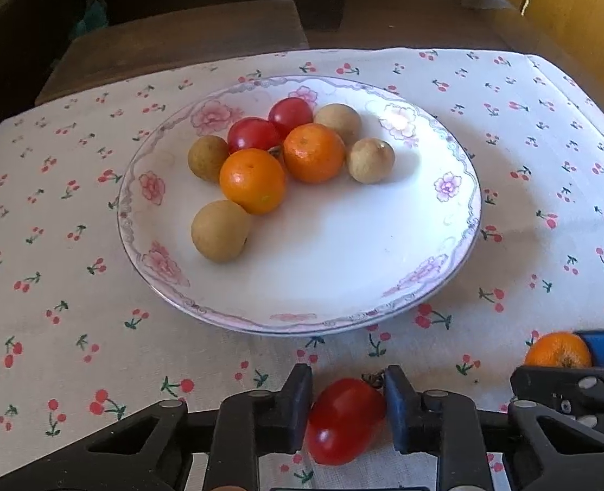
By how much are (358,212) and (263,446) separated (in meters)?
0.147

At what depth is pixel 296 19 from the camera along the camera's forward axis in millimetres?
397

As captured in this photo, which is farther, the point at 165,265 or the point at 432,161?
the point at 432,161

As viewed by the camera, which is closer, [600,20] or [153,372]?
[153,372]

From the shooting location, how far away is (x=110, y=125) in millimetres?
291

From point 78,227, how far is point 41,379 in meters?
0.097

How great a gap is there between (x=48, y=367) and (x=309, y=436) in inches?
5.43

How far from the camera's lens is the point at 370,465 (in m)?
0.149

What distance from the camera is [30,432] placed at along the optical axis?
0.150 metres

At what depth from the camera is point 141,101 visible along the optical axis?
308 mm

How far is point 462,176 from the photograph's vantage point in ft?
0.671

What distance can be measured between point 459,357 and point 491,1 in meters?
1.183

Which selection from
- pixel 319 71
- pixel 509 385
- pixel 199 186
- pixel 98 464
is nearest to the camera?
pixel 98 464

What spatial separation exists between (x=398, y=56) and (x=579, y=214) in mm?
213

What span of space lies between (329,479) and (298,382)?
0.185 feet

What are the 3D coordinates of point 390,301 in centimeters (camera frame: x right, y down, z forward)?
(3.5, 2.2, 15.9)

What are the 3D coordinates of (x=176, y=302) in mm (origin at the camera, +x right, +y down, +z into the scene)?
(-50, 22, 156)

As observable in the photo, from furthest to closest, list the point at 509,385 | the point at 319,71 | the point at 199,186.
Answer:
the point at 319,71
the point at 199,186
the point at 509,385

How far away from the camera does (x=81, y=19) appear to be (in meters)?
0.629

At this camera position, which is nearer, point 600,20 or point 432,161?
point 432,161

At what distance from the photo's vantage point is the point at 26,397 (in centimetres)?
16.0

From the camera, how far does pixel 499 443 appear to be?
0.271ft

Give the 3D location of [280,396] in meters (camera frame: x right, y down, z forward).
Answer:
(-0.007, 0.044, 0.114)
